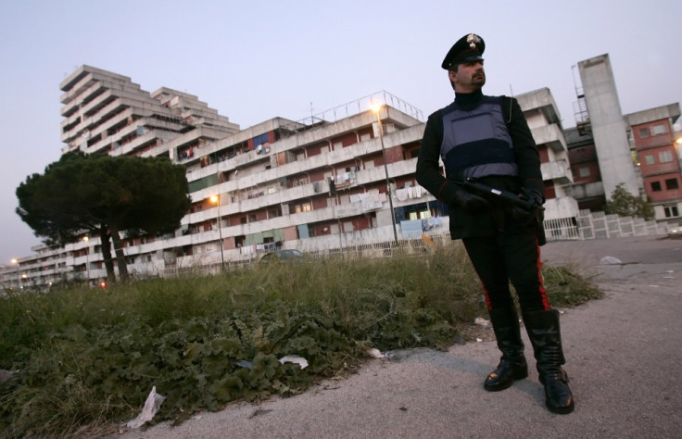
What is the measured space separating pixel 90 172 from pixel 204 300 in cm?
2476

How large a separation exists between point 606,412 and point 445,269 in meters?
3.13

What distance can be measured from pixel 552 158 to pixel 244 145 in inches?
1338

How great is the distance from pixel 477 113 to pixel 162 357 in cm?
286

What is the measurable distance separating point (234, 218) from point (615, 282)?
1813 inches

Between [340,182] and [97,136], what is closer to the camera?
[340,182]

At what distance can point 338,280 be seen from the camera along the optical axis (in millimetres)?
4332

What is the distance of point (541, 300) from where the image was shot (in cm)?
225

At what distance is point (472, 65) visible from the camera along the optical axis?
2.54 m

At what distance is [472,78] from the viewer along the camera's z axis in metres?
2.53

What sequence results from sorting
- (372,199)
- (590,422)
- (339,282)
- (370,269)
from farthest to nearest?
(372,199)
(370,269)
(339,282)
(590,422)

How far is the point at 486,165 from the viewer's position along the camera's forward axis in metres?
2.41

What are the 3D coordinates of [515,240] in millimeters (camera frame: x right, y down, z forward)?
(1055, 126, 2291)

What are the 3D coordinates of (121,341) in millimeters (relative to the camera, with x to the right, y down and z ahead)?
(-1711, 951, 2961)

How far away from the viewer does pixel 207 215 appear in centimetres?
4975

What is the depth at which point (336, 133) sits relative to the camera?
39594mm

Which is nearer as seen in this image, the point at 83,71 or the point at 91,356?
the point at 91,356

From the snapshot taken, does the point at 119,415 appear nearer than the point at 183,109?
Yes

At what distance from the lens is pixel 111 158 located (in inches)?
1001

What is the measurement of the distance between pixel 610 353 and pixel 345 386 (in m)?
1.86

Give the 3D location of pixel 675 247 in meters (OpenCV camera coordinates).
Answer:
(8.56, 0.72, 9.72)

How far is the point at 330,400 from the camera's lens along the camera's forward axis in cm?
240

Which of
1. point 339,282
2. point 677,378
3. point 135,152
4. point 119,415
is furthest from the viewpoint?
point 135,152
